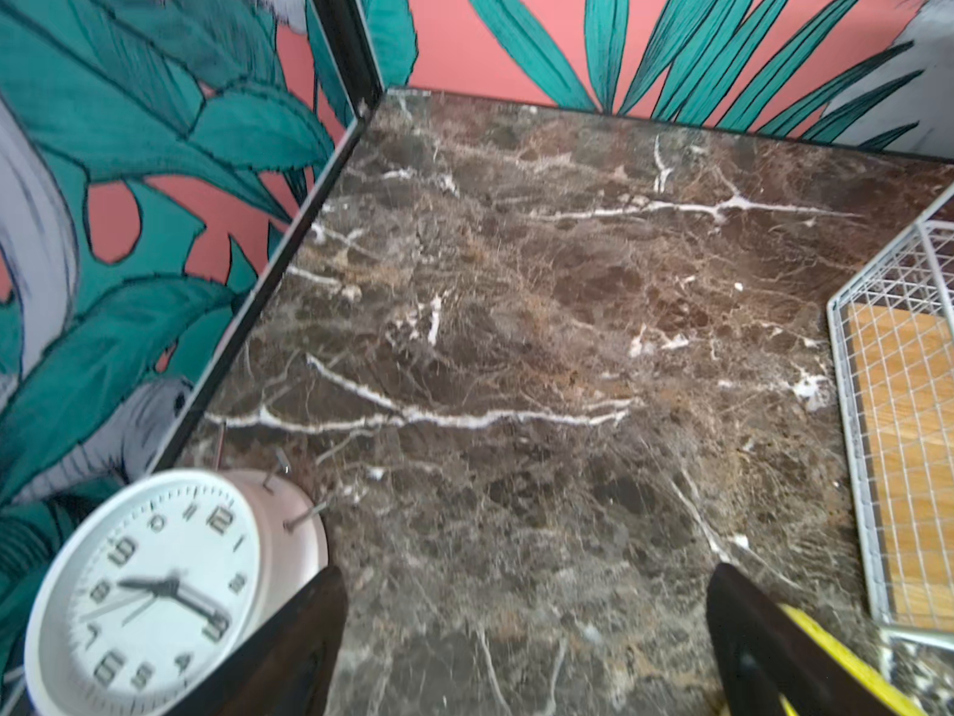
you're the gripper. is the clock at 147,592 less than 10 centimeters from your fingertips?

No.

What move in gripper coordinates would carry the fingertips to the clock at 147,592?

Left: 17.4 centimeters, down: 9.3 centimeters, forward: 6.5 centimeters.

